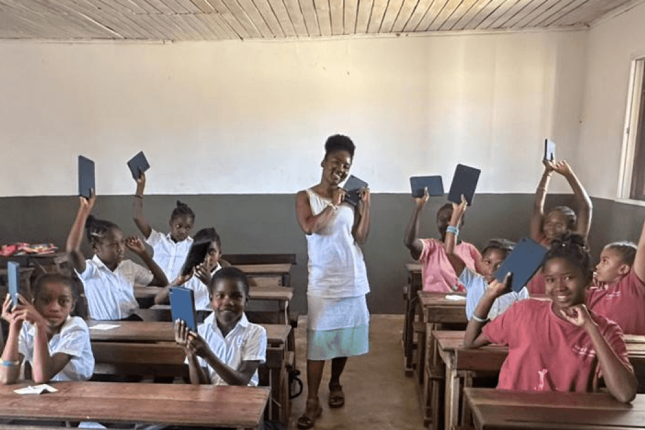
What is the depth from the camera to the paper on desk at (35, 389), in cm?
216.6
